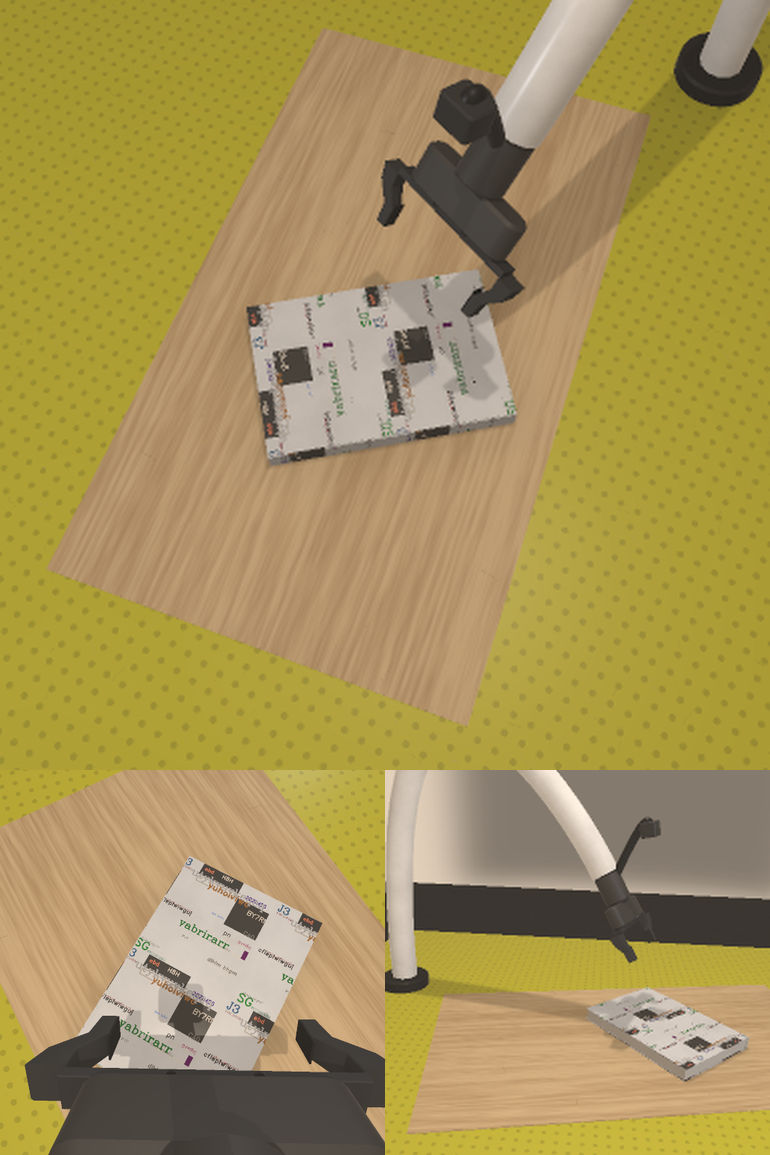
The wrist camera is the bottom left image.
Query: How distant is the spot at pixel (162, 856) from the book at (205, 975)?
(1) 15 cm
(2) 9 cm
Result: 1
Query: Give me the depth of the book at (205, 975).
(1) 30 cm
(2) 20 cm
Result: 1
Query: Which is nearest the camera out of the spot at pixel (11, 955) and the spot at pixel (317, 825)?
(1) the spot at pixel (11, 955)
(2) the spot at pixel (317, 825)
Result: 1
